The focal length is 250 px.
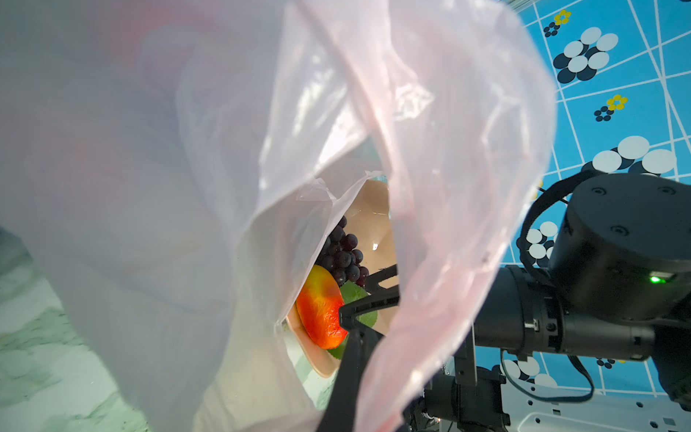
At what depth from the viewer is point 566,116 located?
54.6 cm

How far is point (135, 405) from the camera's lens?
0.619ft

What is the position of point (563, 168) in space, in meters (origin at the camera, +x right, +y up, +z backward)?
(0.524, 0.106, -0.554)

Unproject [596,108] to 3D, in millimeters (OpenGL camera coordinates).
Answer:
(572, 228, -511)

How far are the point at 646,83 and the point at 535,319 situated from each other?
0.681 m

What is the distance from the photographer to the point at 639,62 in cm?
46.4

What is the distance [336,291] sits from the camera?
0.842 ft

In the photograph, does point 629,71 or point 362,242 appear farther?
point 629,71

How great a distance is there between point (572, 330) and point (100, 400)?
11.75 inches

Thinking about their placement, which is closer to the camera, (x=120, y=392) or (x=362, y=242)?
(x=120, y=392)

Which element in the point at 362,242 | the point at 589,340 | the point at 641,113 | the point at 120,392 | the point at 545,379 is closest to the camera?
the point at 589,340

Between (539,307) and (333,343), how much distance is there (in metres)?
0.169

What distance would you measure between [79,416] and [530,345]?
0.283 meters

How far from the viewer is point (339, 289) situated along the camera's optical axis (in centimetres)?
28.9

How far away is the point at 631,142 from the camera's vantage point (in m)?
0.480

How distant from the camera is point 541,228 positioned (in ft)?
1.927

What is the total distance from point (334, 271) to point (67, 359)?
7.97 inches

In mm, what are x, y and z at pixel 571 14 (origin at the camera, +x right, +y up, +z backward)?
(537, 447, -526)

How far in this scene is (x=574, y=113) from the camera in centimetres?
53.6

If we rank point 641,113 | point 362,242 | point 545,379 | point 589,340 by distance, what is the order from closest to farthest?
point 589,340 → point 362,242 → point 641,113 → point 545,379

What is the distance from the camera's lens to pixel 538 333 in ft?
0.485

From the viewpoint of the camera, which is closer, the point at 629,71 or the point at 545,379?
the point at 629,71

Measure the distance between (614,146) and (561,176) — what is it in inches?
4.31
